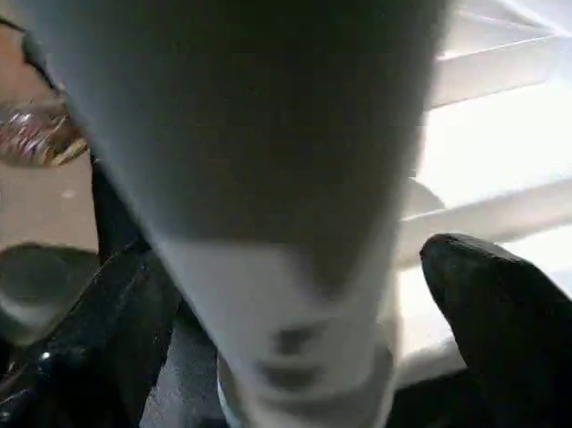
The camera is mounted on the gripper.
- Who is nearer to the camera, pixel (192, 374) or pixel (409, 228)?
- Should be pixel (192, 374).
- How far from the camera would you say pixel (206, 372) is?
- Pixel (206, 372) sits about 16.7cm away.
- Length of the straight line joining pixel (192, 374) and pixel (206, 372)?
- 0.6cm
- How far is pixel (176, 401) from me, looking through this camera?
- It's about 16.0cm away.
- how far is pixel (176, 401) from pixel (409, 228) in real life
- Close to 14.6cm.
